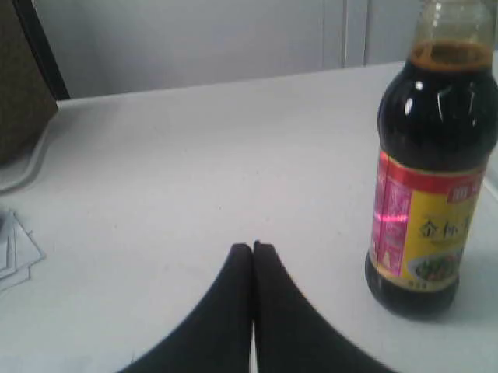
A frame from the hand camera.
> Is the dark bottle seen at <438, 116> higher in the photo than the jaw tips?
Yes.
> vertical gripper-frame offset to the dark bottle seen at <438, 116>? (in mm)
Up: 27 millimeters.
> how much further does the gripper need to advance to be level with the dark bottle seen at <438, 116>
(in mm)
96 millimeters.
